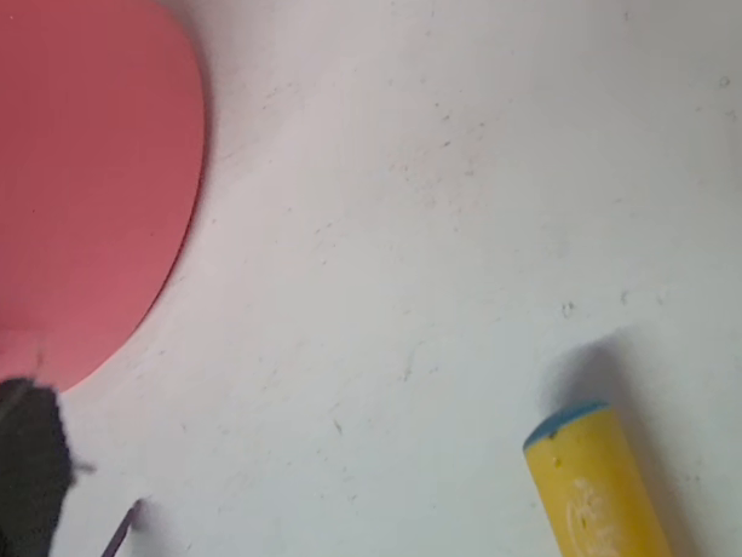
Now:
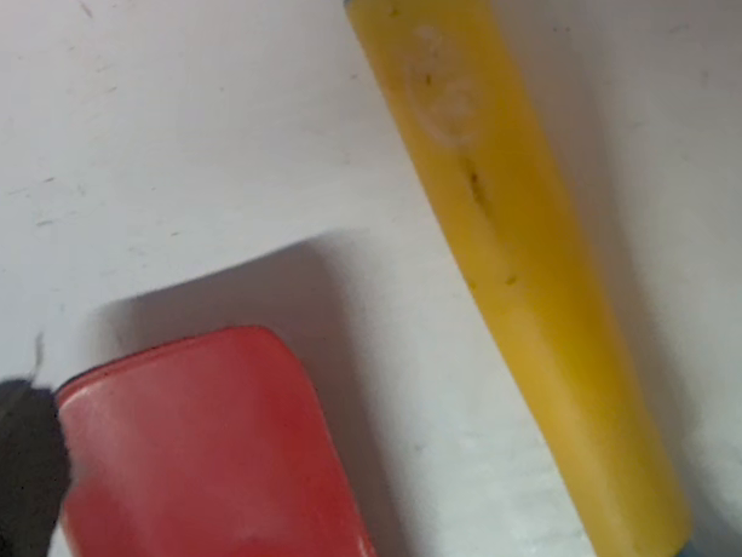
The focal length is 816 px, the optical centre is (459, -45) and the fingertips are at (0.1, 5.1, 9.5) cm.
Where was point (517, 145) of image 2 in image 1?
out of view
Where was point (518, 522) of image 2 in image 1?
out of view
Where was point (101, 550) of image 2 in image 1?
out of view
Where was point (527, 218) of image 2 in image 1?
out of view
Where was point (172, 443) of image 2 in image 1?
out of view
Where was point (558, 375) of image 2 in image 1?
out of view
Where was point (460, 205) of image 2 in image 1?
out of view
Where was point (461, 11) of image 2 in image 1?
[609, 466]
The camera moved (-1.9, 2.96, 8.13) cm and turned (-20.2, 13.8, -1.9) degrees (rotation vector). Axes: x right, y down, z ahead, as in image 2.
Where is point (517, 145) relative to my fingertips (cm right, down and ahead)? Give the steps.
Same point in image 1: out of view, so can't triangulate
Depth ~ 14.1 cm
Right of the camera ~ 1.0 cm
Down from the camera ~ 3.1 cm
Offset = (right, down, depth) - fingertips = (1.0, 3.1, 14.1) - (0.1, 5.1, 9.5) = (0.9, -2.0, 4.6) cm
If I closed now, would that point be between the fingertips? no
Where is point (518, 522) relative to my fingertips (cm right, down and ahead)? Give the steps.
Same point in image 1: out of view, so can't triangulate
Depth ~ 15.7 cm
Right of the camera ~ 1.1 cm
Down from the camera ~ 10.2 cm
Offset = (right, down, depth) - fingertips = (1.1, 10.2, 15.7) - (0.1, 5.1, 9.5) = (1.0, 5.1, 6.2) cm
If I closed now, would that point be between the fingertips? no
